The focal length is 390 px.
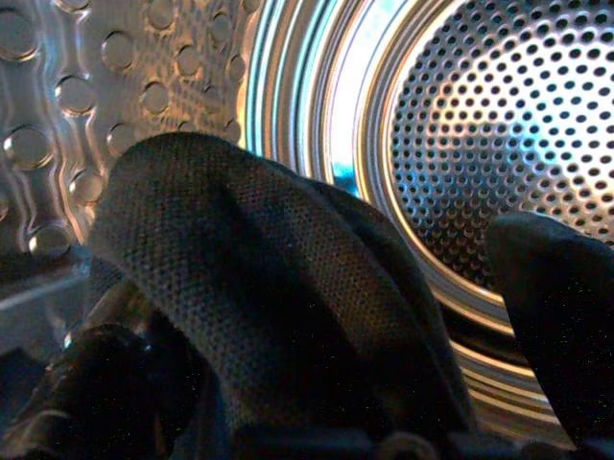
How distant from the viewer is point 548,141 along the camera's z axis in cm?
36.4

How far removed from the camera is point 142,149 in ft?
0.234

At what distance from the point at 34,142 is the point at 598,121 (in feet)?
1.425

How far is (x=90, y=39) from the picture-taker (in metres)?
0.238

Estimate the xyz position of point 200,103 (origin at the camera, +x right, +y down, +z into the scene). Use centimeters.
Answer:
(-9.9, -11.5, 36.1)

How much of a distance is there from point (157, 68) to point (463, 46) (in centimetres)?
28.3

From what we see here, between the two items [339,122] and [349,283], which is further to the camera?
[339,122]

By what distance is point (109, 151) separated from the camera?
26.7 cm

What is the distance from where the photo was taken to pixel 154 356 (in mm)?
61

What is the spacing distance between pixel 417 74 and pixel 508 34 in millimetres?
87

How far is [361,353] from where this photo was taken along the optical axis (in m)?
0.070

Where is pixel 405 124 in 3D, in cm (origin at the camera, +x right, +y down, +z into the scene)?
(10.6, -11.0, 41.9)

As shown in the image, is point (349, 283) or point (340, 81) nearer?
point (349, 283)

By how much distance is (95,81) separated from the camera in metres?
0.249

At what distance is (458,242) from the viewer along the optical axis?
421 mm

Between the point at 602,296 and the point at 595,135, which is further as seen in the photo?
the point at 595,135

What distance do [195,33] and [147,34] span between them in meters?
0.059

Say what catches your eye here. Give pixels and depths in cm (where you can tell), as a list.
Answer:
- shiny drum (499,124): 37.9 cm
- dark mesh cloth (259,298)
